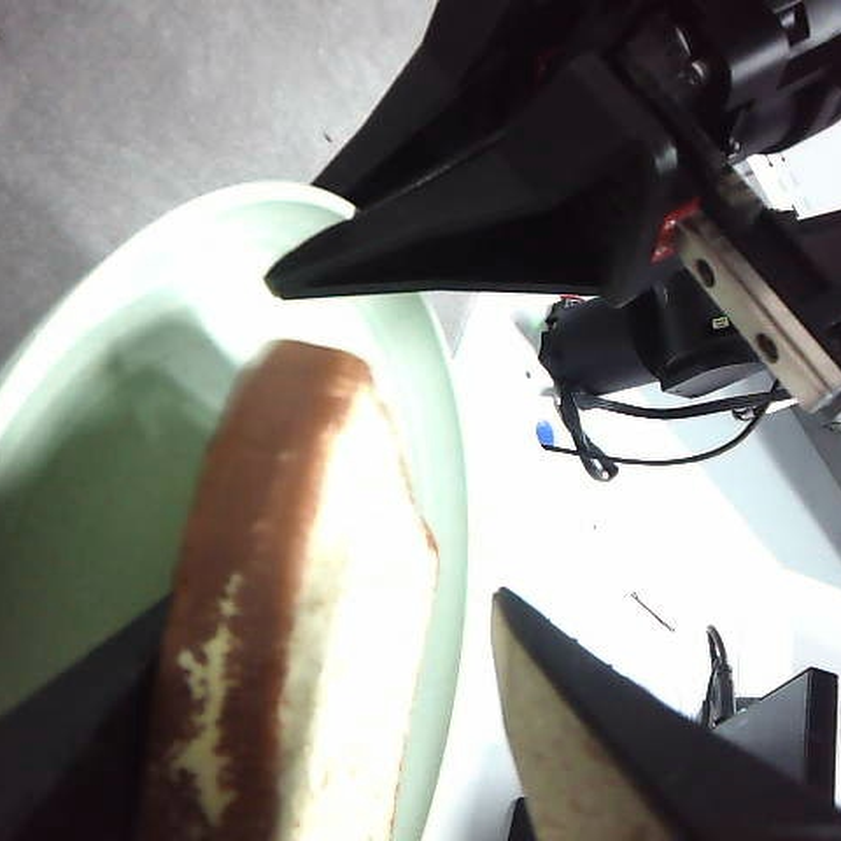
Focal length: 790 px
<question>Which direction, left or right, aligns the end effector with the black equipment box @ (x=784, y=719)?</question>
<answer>right</answer>
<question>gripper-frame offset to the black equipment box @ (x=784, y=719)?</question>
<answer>0.198m right, 0.180m down and 0.184m forward</answer>
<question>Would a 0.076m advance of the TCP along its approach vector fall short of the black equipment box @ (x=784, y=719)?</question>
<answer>yes</answer>
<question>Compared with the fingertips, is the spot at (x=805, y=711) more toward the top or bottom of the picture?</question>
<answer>bottom</answer>
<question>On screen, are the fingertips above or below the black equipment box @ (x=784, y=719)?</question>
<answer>above</answer>
